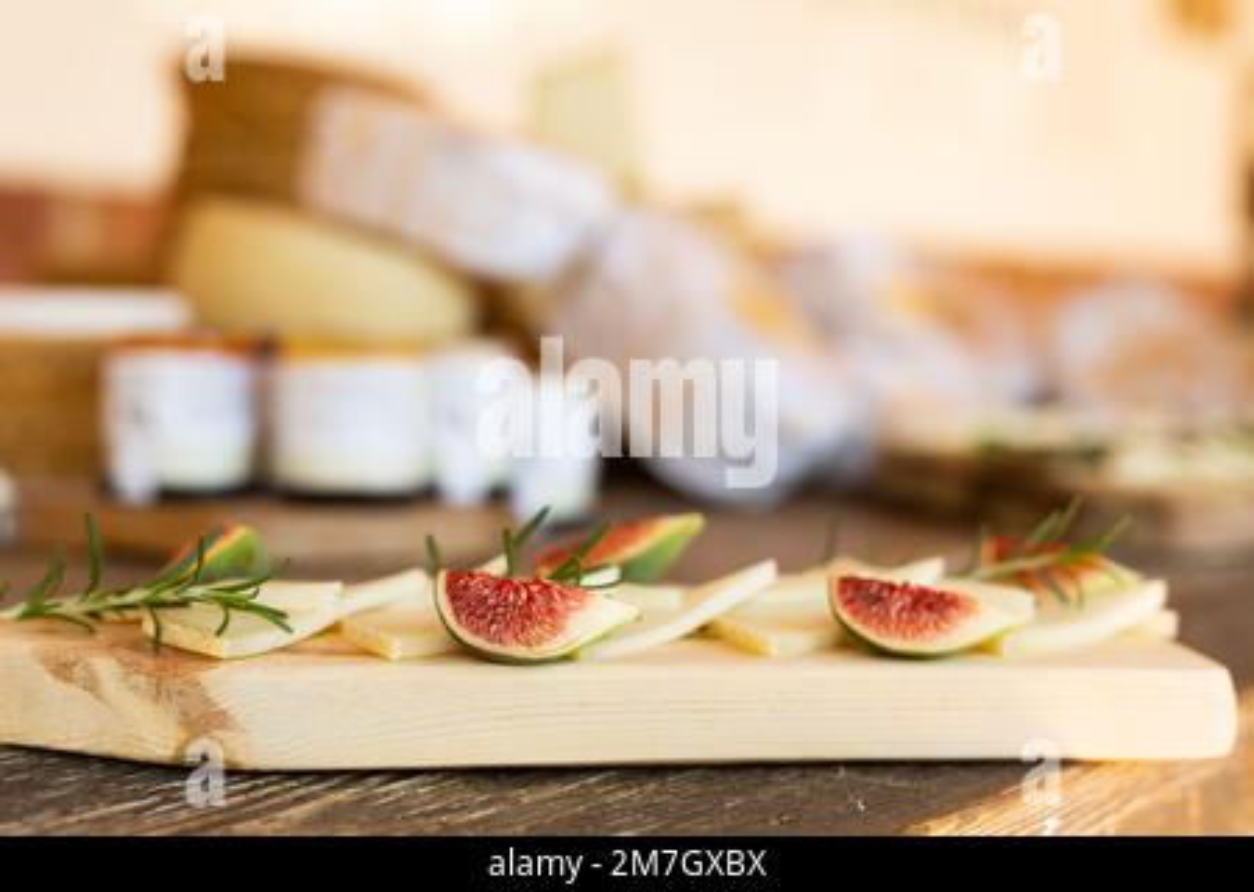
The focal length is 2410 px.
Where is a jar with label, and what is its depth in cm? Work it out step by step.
Location: (179, 416)
Opposite edges: (140, 503), (210, 335)
Apparent size = sqrt((210 - 140)^2 + (503 - 335)^2) = 182 px
True size ≈ 7.4 cm
Distance from the camera = focal length * true size / apparent size = 2410 * 7.4 / 182 = 98.0 cm
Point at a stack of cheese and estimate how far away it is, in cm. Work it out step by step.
Location: (363, 210)
Opposite edges: (179, 193), (597, 227)
Apparent size = sqrt((597 - 179)^2 + (227 - 193)^2) = 419 px
True size ≈ 19.4 cm
Distance from the camera = focal length * true size / apparent size = 2410 * 19.4 / 419 = 111.6 cm
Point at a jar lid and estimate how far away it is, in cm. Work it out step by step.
Location: (344, 349)
Opposite edges: (277, 349), (424, 352)
Apparent size = sqrt((424 - 277)^2 + (352 - 349)^2) = 147 px
True size ≈ 6.0 cm
Distance from the camera = focal length * true size / apparent size = 2410 * 6.0 / 147 = 98.4 cm
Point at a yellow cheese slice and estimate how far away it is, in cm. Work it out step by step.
Location: (310, 280)
Opposite edges: (174, 249), (475, 316)
Apparent size = sqrt((475 - 174)^2 + (316 - 249)^2) = 308 px
True size ≈ 14.3 cm
Distance from the camera = focal length * true size / apparent size = 2410 * 14.3 / 308 = 111.9 cm
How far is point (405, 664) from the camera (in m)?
0.660
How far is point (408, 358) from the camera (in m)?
0.980
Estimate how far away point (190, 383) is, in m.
0.973
